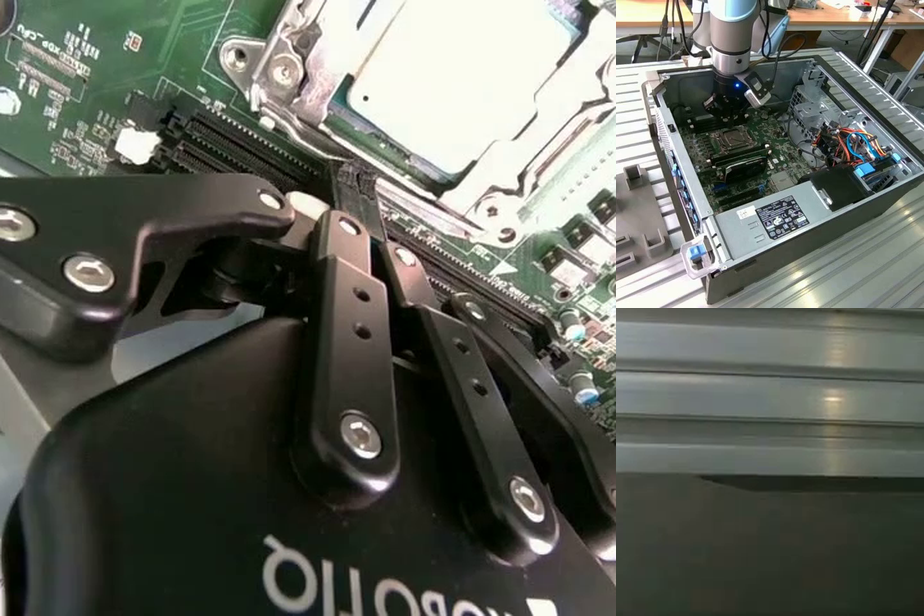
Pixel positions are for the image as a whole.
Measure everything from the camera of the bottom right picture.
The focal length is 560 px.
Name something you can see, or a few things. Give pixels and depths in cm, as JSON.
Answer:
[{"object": "ribbed aluminium table", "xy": [669, 329], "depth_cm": 19.8}]

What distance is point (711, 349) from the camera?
205 mm

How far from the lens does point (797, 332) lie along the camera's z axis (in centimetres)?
21.2

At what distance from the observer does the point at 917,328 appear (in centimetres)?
22.4

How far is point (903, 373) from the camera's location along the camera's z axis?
228 millimetres

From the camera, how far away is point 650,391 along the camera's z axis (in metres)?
0.203

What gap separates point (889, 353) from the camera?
0.224 meters

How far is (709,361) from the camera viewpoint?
0.206 meters
